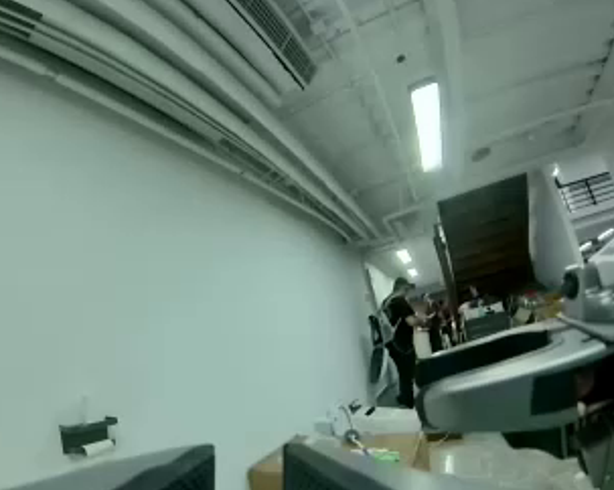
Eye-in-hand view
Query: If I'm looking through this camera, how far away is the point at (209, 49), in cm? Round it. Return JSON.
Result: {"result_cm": 124}
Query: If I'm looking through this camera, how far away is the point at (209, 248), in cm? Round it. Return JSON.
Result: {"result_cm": 159}
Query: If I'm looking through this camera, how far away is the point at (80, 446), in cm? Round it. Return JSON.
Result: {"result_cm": 61}
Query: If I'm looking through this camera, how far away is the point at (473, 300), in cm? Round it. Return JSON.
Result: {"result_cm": 395}
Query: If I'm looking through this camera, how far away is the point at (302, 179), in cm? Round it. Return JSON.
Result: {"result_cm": 233}
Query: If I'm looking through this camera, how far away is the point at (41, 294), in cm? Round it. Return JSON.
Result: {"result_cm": 72}
